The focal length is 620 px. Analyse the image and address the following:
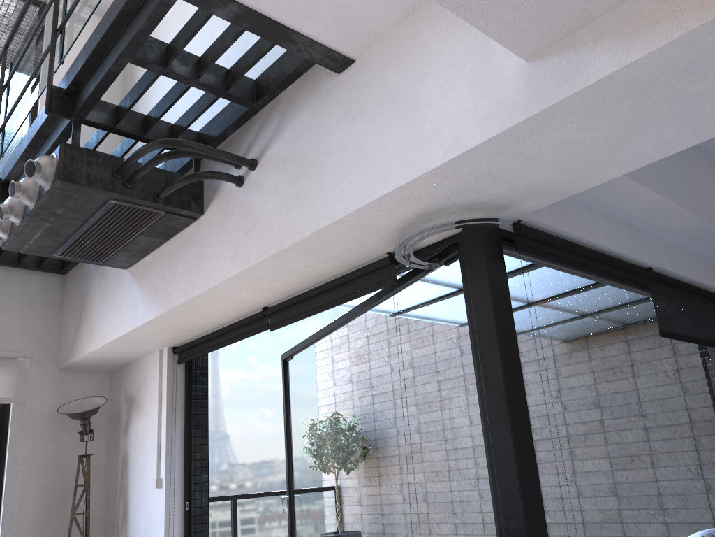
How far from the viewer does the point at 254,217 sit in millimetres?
2842

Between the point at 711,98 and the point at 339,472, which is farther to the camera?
the point at 339,472

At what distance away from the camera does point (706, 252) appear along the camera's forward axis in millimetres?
3756

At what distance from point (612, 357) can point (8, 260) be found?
4.17 metres

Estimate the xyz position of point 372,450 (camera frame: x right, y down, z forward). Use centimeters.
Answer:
(8, 91, 328)

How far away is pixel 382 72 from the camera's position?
2.30 metres

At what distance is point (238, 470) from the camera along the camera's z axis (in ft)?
132

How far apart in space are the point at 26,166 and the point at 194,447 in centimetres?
216

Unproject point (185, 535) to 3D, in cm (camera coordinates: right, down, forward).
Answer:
(-109, 163, 393)

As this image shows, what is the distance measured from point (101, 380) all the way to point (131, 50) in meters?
3.12

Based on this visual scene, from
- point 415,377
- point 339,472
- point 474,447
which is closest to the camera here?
point 474,447

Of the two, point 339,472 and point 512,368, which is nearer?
point 512,368

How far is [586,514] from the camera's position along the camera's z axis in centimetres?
249

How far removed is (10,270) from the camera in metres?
4.63

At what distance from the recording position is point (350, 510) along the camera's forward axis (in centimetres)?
347

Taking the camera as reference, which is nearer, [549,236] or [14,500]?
[549,236]

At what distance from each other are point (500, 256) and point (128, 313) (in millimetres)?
2380

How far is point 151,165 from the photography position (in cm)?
284

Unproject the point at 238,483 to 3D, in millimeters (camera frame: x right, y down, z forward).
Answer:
(-7682, 13239, 39949)

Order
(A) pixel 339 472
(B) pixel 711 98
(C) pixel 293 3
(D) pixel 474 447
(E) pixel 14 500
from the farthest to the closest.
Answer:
(E) pixel 14 500 → (A) pixel 339 472 → (D) pixel 474 447 → (C) pixel 293 3 → (B) pixel 711 98

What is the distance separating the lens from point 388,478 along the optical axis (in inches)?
122

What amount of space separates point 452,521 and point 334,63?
193cm

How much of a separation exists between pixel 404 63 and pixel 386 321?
1412mm
